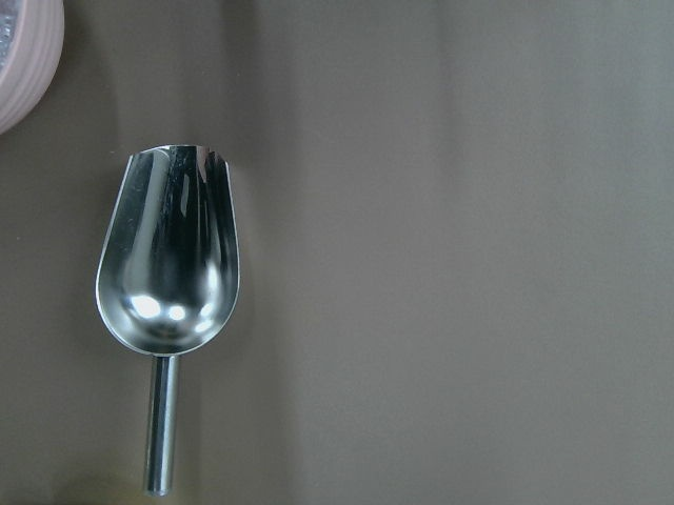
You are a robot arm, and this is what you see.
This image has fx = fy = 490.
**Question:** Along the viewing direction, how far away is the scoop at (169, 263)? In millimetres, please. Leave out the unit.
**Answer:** 338

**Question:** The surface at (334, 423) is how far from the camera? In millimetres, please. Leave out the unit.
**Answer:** 379

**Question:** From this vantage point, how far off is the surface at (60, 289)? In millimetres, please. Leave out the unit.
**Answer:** 375

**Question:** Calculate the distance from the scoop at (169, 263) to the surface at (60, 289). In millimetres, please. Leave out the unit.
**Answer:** 105

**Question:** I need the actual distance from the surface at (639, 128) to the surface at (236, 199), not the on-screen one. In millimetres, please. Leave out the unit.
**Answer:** 299

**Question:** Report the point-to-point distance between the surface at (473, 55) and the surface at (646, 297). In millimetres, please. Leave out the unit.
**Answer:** 221

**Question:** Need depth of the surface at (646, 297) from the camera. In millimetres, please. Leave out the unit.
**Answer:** 363

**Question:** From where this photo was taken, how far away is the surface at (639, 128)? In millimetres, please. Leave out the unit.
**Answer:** 352

